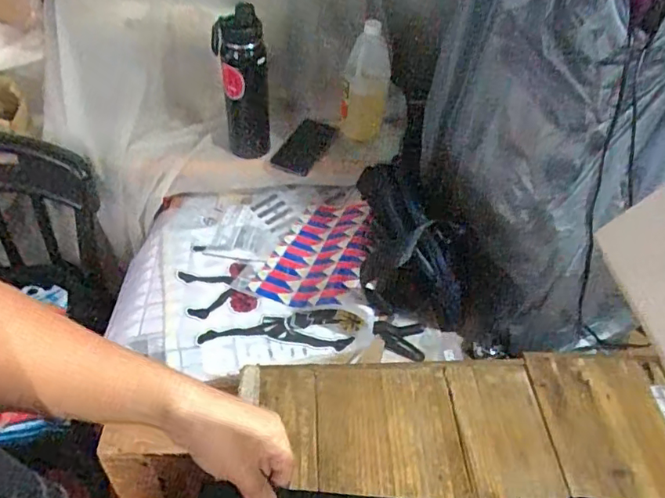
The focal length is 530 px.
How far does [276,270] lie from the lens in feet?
3.32

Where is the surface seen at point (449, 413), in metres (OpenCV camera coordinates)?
(0.161, 0.225, 0.722)

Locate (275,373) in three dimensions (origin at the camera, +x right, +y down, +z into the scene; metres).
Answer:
(-0.083, 0.180, 0.771)

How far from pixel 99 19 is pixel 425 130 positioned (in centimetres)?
65.7

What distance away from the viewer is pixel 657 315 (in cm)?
21.6

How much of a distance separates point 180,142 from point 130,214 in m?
0.18

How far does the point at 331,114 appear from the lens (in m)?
1.16

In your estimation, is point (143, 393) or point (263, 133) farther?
point (263, 133)

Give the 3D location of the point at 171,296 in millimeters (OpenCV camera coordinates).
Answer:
(-288, 85, 953)

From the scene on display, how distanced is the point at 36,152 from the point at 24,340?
71.1cm

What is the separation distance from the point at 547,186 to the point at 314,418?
0.45 metres

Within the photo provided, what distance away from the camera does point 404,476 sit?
0.66m

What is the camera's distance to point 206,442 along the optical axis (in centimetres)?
43.0

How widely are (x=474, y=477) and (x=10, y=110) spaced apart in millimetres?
1068

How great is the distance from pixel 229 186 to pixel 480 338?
589 millimetres

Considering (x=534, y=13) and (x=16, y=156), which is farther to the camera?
(x=16, y=156)

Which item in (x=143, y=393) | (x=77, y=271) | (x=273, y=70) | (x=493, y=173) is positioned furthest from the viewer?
(x=273, y=70)

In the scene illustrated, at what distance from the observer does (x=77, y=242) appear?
3.685 ft

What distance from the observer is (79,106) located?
3.409ft

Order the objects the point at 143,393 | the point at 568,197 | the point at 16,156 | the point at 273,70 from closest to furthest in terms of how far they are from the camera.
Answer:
the point at 143,393, the point at 568,197, the point at 16,156, the point at 273,70

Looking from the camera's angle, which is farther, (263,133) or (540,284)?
(263,133)

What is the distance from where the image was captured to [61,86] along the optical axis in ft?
3.40

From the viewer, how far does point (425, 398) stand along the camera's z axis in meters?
0.74
